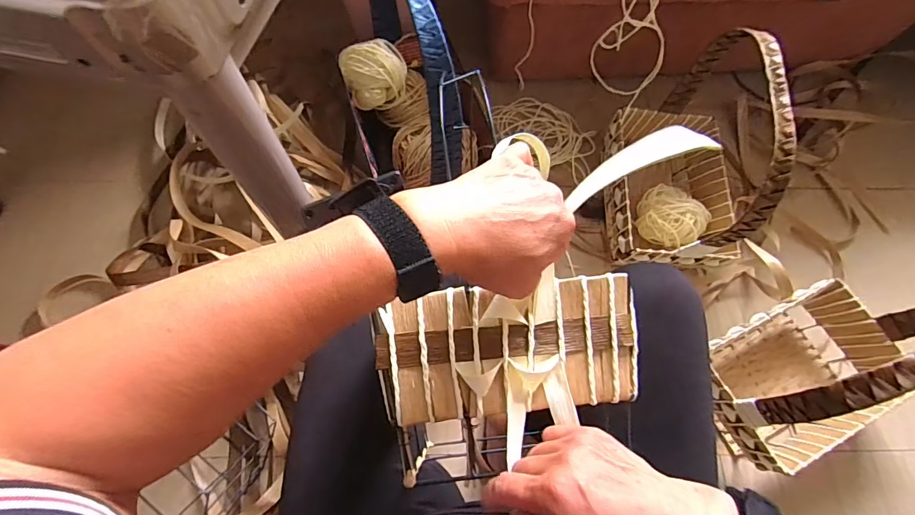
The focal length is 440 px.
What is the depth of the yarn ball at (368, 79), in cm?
100.3
